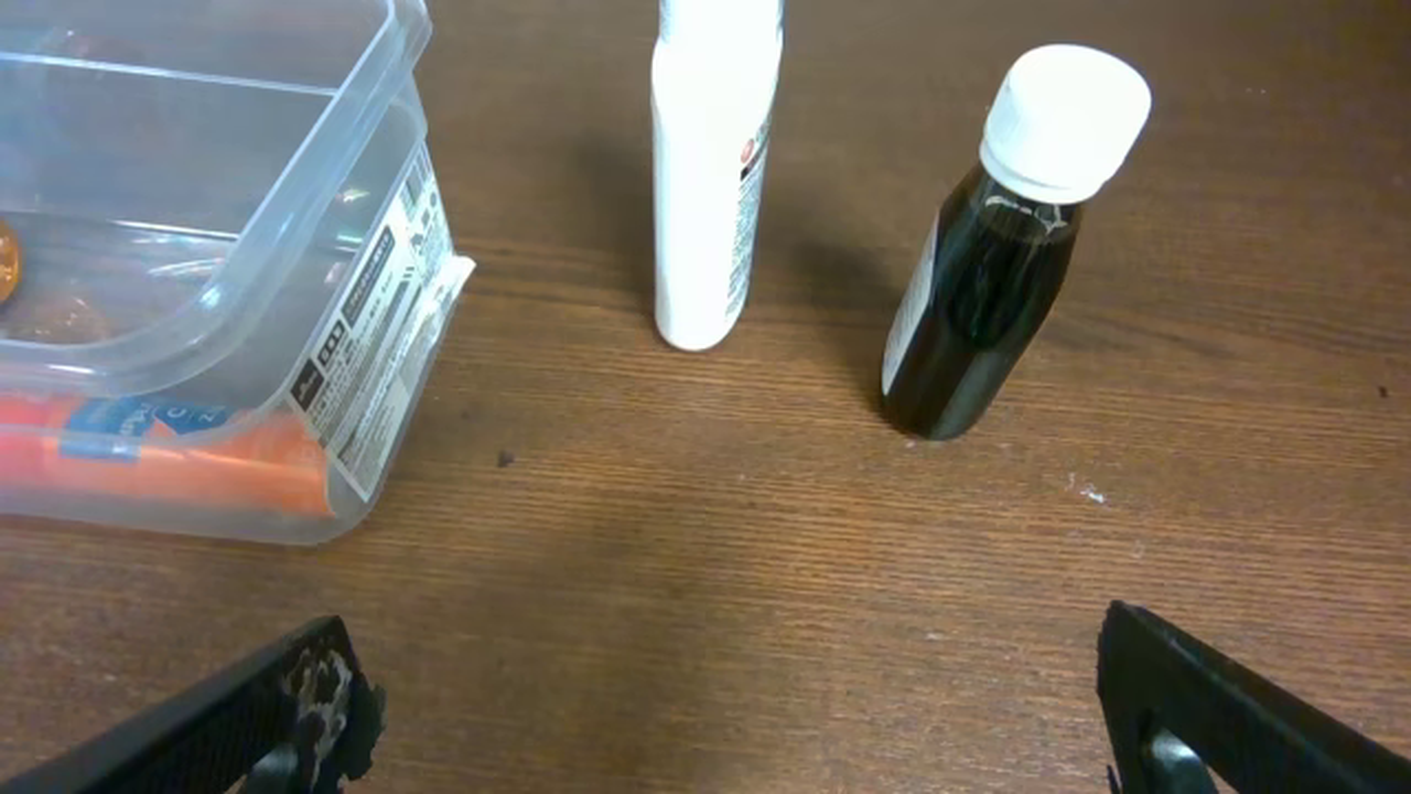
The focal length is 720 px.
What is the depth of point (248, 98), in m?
0.22
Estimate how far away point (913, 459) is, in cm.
22.8
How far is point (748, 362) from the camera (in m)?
0.25
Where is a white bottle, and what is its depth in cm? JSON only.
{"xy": [702, 84], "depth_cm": 16.9}
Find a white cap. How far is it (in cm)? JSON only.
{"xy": [1070, 109], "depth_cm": 14.9}
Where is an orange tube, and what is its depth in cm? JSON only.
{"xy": [261, 470], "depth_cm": 18.5}
